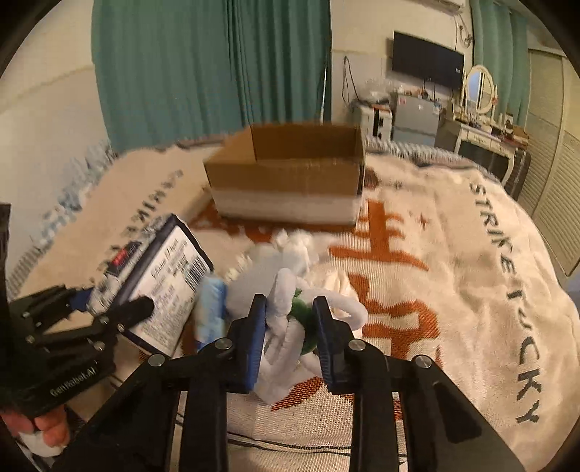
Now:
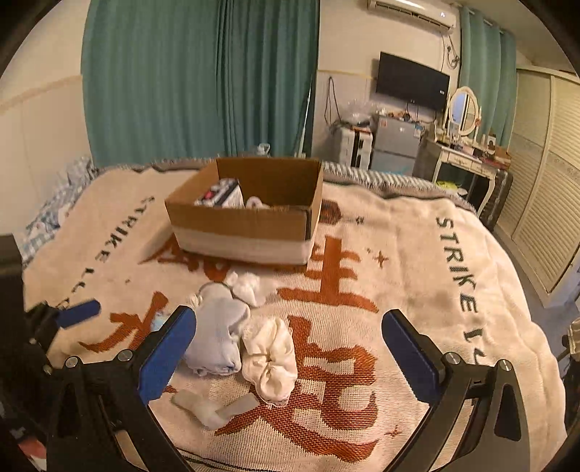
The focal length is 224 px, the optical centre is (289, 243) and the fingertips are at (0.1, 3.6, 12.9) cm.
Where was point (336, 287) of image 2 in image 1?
[386, 246]
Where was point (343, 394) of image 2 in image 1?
[411, 349]
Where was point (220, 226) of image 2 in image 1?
[267, 183]
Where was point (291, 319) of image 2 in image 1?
[348, 276]
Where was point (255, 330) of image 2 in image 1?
[319, 284]
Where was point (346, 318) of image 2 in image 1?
[402, 274]
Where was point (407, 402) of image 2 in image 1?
[466, 360]
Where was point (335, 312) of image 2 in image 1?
[389, 269]
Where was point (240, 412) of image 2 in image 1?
[301, 380]
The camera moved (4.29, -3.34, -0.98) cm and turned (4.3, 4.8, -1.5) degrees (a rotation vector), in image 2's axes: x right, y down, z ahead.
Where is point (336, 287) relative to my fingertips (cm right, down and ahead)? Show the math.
In image 1: (386, 246)
Lens distortion: too large to triangulate
Estimated depth ≈ 31.2 cm
Right of the camera ≈ 6.7 cm
Down from the camera ≈ 6.2 cm
Offset = (right, down, depth) - fingertips = (6.7, 6.2, 31.2) - (0.1, 3.6, 12.9) = (6.6, 2.6, 18.3) cm
Would the fingertips close on that exact spot? no
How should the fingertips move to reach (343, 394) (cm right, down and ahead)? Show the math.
In image 1: (411, 349)
Lens distortion: too large to triangulate
Estimated depth ≈ 17.9 cm
Right of the camera ≈ 5.3 cm
Down from the camera ≈ 14.7 cm
Offset = (right, down, depth) - fingertips = (5.3, 14.7, 17.9) - (0.1, 3.6, 12.9) = (5.2, 11.1, 5.0) cm
Would the fingertips close on that exact spot? no
